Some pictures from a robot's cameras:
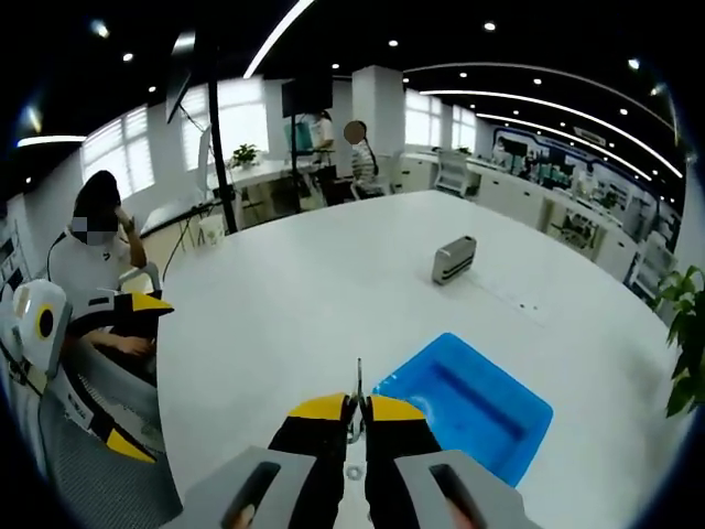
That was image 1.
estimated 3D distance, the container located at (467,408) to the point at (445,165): 3000 millimetres
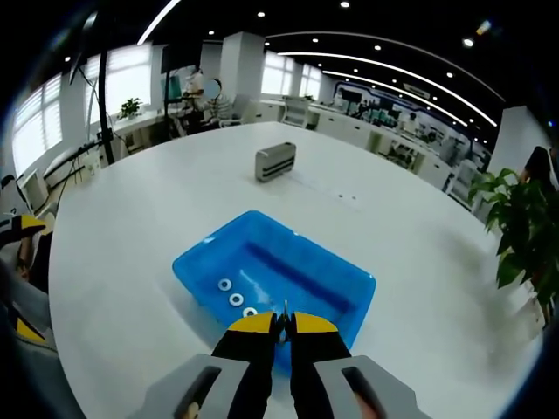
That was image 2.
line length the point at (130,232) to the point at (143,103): 4590 millimetres
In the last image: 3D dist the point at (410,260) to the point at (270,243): 246 millimetres
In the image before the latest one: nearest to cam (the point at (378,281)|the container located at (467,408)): The container located at (467,408)
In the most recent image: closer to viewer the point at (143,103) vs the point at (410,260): The point at (410,260)
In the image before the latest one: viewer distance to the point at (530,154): 3530 millimetres
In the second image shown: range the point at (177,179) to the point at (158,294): 283 millimetres
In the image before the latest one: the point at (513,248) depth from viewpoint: 548 millimetres
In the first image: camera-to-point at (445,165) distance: 2532 millimetres
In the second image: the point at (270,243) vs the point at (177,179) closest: The point at (270,243)
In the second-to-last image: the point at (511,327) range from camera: 314 millimetres
